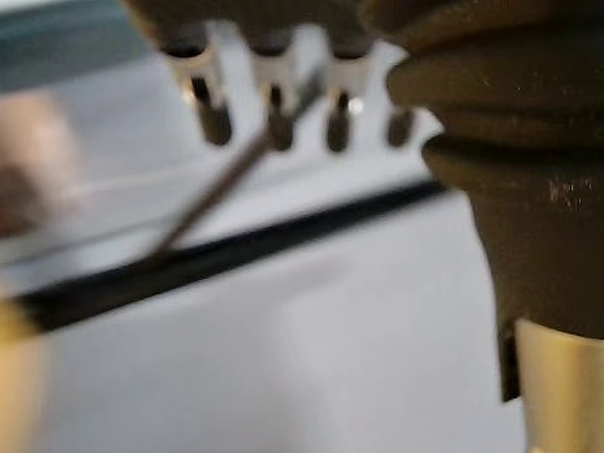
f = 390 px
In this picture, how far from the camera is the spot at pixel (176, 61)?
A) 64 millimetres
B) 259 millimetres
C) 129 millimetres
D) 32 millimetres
C)
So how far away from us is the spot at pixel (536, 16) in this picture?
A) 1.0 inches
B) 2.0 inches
B)
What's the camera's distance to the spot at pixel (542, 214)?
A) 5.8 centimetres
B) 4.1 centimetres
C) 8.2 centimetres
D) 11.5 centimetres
A)
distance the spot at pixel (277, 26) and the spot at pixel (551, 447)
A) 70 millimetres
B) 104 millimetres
B)
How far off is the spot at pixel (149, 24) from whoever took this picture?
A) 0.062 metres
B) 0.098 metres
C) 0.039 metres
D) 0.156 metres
B)
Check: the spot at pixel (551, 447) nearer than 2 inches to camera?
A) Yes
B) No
B)
